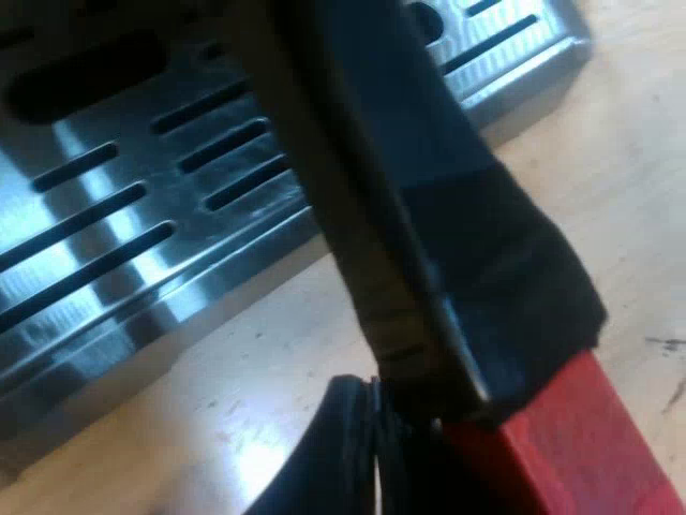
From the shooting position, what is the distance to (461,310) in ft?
0.262

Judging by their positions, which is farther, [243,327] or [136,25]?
[243,327]

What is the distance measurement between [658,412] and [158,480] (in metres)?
0.259

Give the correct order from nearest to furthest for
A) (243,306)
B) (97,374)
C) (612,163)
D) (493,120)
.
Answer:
(97,374)
(243,306)
(493,120)
(612,163)

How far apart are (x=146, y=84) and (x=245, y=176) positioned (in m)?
0.046

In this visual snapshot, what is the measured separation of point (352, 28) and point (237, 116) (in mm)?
162

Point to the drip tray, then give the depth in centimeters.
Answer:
(128, 246), 21.3 centimeters

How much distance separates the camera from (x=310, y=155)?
0.289 feet

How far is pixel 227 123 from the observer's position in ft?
0.780

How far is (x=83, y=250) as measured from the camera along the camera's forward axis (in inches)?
8.18

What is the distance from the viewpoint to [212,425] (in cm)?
26.3

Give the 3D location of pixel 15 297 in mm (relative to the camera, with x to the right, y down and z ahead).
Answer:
(-101, 7, 197)

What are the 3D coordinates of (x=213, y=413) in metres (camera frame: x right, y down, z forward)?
(-0.056, 0.057, 0.265)

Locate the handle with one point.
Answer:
(482, 246)

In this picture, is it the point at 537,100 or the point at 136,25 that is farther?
the point at 537,100

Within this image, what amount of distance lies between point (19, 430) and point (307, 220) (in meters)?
0.117

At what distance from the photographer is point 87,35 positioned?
227 millimetres

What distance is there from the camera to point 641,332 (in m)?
0.362

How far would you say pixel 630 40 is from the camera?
42.3cm
